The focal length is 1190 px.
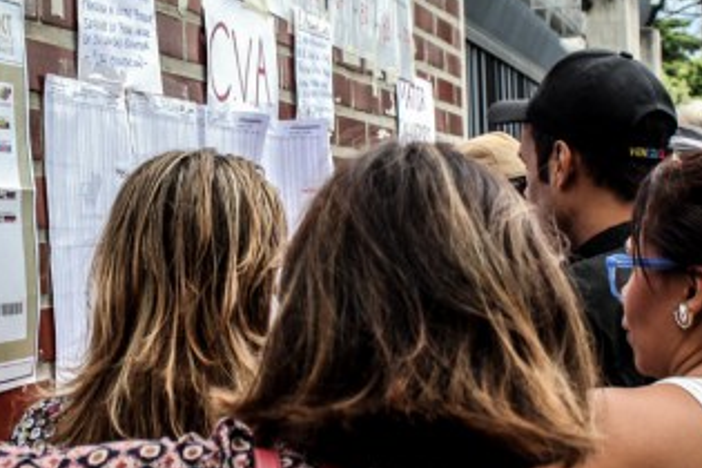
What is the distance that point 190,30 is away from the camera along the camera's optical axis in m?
2.58

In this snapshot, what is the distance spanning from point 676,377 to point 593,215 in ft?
3.09

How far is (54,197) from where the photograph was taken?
206cm

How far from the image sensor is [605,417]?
1919mm

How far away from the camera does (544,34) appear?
8268 mm

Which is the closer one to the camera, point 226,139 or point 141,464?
point 141,464

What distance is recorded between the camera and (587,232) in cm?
296

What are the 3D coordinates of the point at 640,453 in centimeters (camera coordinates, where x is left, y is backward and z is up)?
(-44, -190, -34)

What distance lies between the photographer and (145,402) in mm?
1706

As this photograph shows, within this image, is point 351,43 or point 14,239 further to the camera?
point 351,43

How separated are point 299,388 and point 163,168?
69 centimetres

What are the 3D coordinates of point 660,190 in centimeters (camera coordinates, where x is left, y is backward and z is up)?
(-54, -217, 8)

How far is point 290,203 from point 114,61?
975 mm

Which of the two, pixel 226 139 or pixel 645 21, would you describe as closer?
pixel 226 139

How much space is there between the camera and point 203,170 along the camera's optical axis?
188 cm

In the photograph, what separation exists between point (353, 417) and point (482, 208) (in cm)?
30

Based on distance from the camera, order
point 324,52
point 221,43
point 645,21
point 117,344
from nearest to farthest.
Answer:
point 117,344 < point 221,43 < point 324,52 < point 645,21

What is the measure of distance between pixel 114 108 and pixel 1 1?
0.40 m

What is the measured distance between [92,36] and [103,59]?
5 cm

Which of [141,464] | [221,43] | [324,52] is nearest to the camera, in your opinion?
[141,464]

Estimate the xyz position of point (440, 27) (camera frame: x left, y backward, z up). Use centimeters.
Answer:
(-34, -462, 79)

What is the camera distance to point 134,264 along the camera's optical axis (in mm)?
1821

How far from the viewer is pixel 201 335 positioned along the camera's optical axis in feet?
5.86
